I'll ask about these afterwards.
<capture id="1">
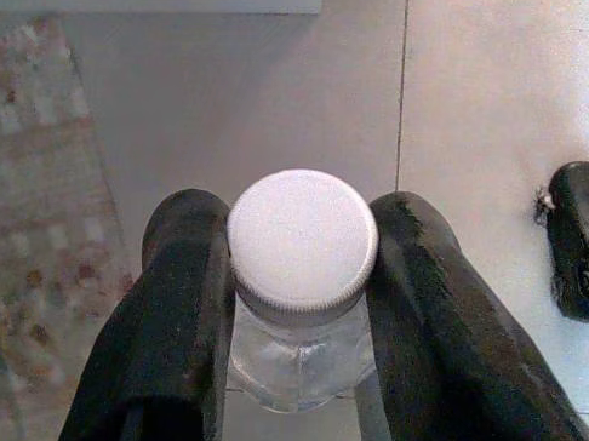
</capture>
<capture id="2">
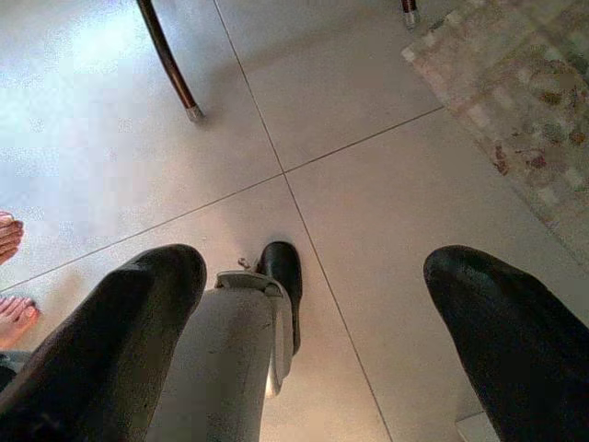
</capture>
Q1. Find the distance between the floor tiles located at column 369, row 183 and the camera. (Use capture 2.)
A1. 25.1 in

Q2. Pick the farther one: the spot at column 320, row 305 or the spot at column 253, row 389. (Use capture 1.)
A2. The spot at column 253, row 389

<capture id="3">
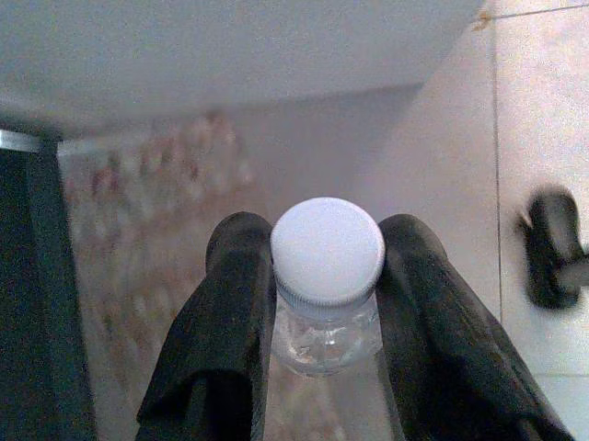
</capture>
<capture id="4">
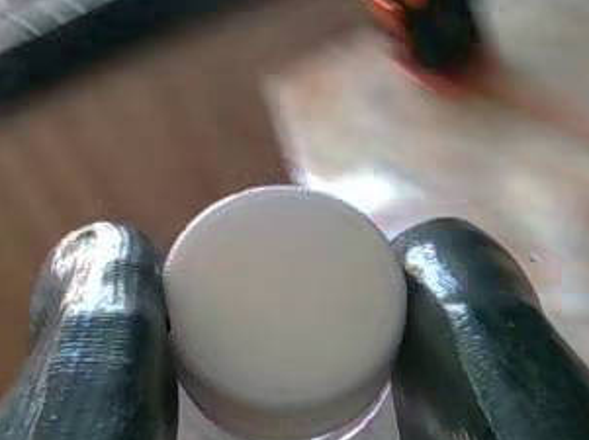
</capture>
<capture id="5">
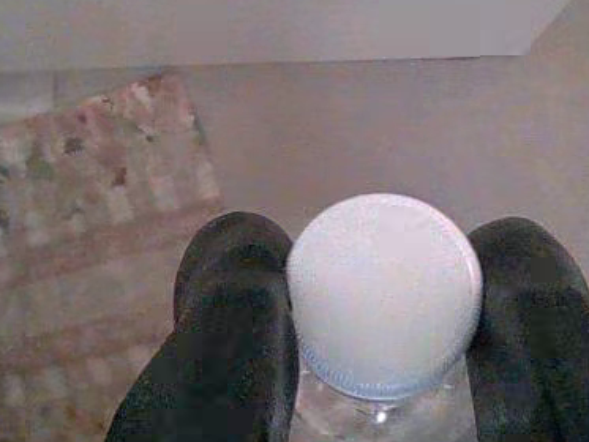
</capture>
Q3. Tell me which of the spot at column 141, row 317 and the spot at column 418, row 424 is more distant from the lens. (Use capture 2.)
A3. The spot at column 418, row 424

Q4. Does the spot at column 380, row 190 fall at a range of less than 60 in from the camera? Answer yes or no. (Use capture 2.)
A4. Yes

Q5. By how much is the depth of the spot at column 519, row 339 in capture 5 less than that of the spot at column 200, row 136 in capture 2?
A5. 23.3 in

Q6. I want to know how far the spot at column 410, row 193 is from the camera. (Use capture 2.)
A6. 24.9 in

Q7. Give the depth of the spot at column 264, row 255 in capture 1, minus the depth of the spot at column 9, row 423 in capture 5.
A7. -25.5 in

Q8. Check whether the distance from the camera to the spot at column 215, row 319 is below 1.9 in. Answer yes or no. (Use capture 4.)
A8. No

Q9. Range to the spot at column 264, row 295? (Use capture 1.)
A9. 3.2 in

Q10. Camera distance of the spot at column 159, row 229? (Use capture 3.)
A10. 26.9 in

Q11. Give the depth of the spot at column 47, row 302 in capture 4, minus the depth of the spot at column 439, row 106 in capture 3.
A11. -20.3 in

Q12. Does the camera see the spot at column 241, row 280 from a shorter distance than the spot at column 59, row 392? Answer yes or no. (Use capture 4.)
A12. No

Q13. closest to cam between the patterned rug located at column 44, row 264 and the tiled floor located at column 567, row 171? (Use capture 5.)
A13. The tiled floor

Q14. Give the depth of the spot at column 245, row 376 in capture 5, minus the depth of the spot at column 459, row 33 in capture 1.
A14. -21.3 in

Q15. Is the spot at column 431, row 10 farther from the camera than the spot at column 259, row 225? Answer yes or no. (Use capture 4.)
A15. Yes

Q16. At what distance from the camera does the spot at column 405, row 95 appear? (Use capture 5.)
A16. 24.0 in

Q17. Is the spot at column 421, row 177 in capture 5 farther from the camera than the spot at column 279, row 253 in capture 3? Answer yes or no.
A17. Yes

